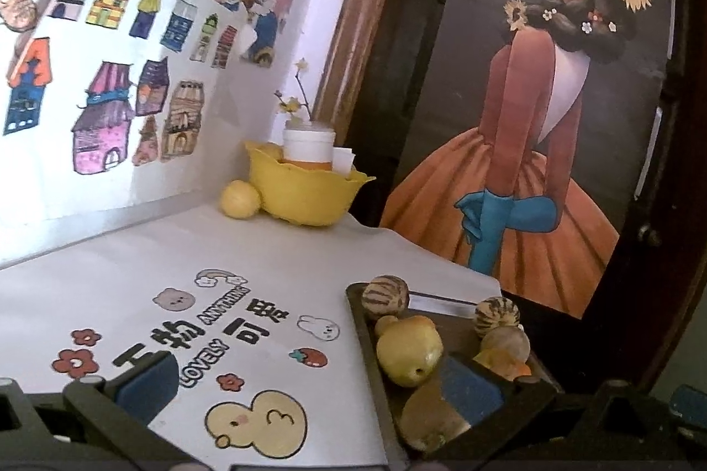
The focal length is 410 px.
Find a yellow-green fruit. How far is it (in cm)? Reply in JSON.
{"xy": [239, 200], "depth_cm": 58.8}
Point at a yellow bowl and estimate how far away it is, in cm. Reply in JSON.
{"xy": [316, 198], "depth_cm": 61.7}
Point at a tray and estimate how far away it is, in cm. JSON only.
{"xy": [450, 315], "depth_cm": 47.4}
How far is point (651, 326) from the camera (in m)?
0.706
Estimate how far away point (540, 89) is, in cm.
79.2
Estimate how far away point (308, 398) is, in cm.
27.7
